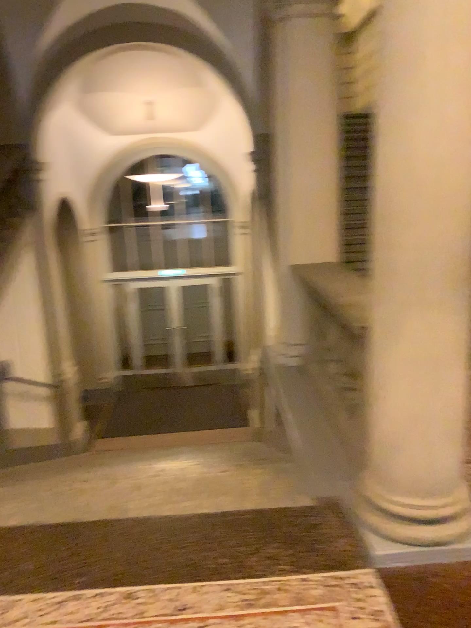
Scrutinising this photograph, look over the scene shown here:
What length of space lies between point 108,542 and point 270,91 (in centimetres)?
340

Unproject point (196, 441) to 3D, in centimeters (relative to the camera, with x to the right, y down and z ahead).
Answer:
(-34, 118, 456)

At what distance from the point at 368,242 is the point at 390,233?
9 centimetres

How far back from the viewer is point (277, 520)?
2.38 m

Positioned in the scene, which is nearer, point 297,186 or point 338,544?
point 338,544

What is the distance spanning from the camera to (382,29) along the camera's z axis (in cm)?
180

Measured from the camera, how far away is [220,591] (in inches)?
77.9

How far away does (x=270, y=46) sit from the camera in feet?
13.3

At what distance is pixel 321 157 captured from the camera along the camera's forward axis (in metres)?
4.22

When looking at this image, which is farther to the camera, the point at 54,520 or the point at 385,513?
the point at 54,520

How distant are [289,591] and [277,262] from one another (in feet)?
9.43

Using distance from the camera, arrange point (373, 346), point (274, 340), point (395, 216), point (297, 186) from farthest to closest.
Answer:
point (274, 340) > point (297, 186) > point (373, 346) > point (395, 216)

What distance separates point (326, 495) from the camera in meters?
2.50

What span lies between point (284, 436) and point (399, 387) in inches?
61.8

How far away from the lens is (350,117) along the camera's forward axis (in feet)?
6.56

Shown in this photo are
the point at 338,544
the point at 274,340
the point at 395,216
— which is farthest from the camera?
the point at 274,340

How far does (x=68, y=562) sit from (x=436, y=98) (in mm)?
2289

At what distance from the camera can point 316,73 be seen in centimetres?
406

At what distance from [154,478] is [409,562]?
1351mm

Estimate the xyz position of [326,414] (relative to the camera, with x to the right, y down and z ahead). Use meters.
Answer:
(0.55, 0.64, 3.10)

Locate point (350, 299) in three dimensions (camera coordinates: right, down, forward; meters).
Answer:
(0.53, -0.04, 2.37)

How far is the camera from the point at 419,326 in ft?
6.46

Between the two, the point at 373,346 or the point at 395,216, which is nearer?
the point at 395,216
